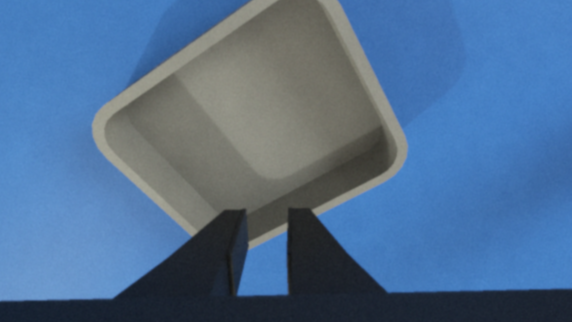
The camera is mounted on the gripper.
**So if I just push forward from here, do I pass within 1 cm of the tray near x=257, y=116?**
No

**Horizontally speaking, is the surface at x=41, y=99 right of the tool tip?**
No

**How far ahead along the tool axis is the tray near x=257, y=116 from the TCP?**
Around 2.6 in forward.

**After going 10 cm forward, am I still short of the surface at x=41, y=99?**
No

